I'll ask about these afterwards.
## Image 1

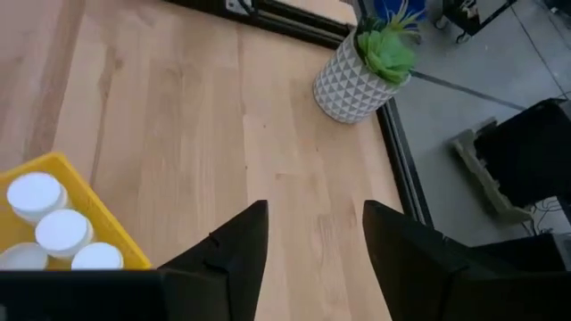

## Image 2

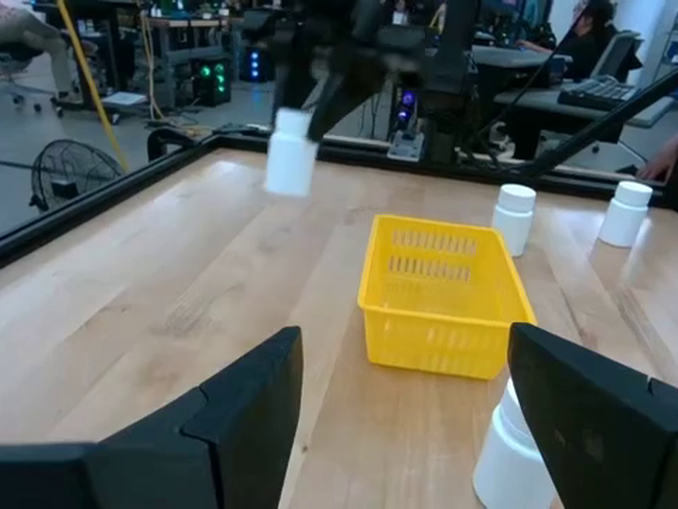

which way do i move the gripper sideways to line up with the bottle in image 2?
right
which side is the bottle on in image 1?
left
